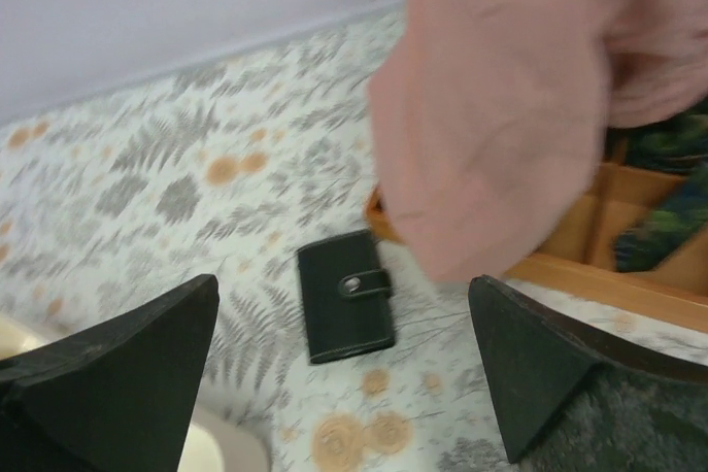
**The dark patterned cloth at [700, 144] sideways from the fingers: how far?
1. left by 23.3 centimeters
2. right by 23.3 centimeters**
2

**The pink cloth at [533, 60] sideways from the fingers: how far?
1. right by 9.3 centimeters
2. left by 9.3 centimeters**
1

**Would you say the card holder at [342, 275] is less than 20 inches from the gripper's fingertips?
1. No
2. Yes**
2

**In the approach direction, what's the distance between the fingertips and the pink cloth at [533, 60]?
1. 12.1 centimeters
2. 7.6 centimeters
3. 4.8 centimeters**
1

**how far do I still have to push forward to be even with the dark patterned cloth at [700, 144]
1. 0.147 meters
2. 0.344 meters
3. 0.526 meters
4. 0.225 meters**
1

